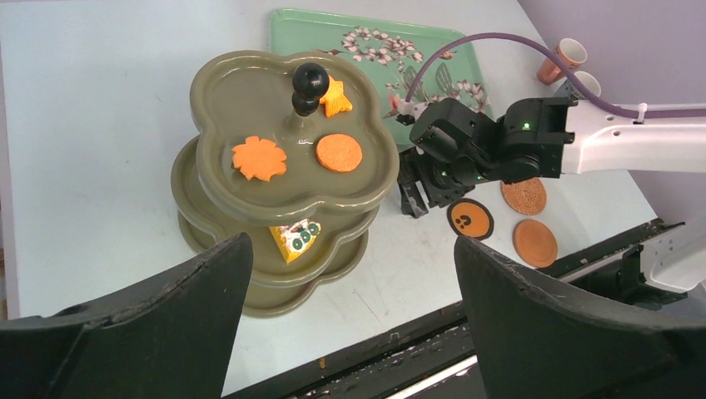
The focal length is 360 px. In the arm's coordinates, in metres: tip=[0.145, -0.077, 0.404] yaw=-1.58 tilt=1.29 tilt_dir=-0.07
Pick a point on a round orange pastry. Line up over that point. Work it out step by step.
Round orange pastry: at (339, 151)
Spot straight below the gripper: (291, 320)
Error right in the image ≈ 0.020 m
Error up in the image ≈ 0.131 m
Image right, in the arm's axes = (cos(yaw), sin(yaw)) = (cos(-1.58), sin(-1.58)) = (-0.009, -1.000)
Image up, in the arm's axes = (-sin(yaw), cos(yaw)) = (1.000, -0.009)
Move = error right × image right + error up × image up = 0.020 × (-0.009, -1.000) + 0.131 × (1.000, -0.009) = (0.131, -0.021) m
New position = tip + move = (0.145, -0.077) + (0.131, -0.021) = (0.276, -0.098) m
Distance to move = √(0.131² + (-0.021)²) = 0.133 m
Lined up before the move (within 0.02 m)? 0.133 ≥ 0.02, so no
